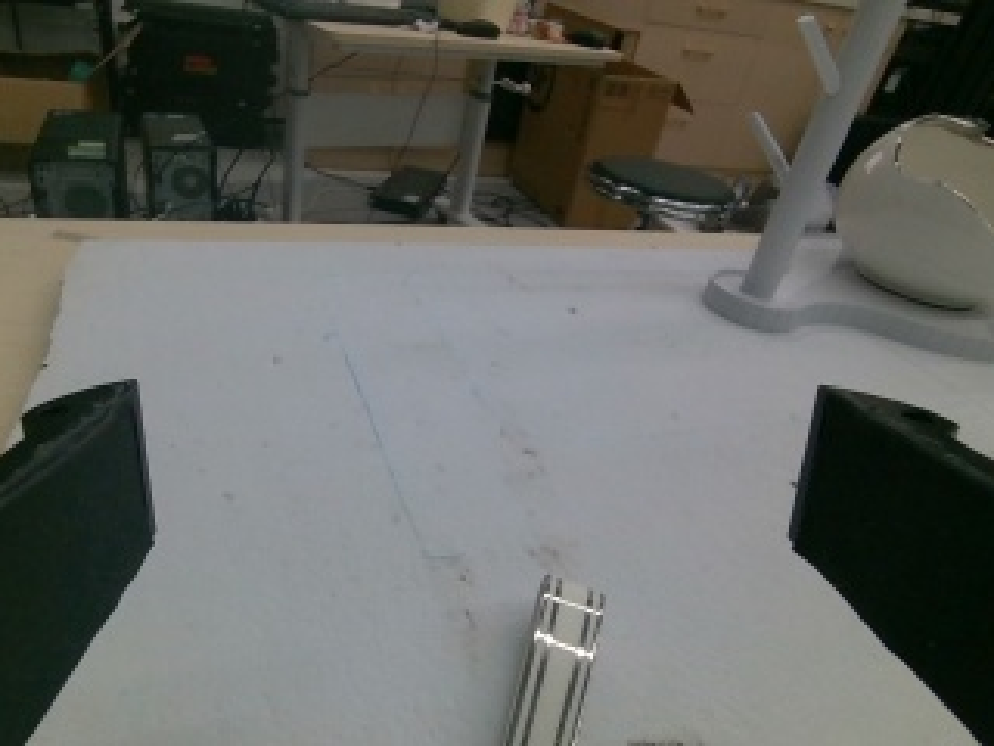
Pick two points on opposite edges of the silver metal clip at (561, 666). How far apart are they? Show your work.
Actual span ≈ 1.6 cm
Edges: (527, 659), (590, 673)
Span in pixels = √((590 − 527)² + (673 − 659)²) = 65 px
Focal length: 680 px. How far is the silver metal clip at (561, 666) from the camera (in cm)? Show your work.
Distance = focal length × actual span / span in pixels = 680 × 1.6 / 65 = 16.7 cm
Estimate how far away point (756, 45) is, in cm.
286.0
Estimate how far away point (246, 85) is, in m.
2.549
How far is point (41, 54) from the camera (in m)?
2.365
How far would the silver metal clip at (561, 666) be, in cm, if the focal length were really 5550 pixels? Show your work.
Distance = focal length × actual span / span in pixels = 5550 × 1.6 / 65 = 136.6 cm
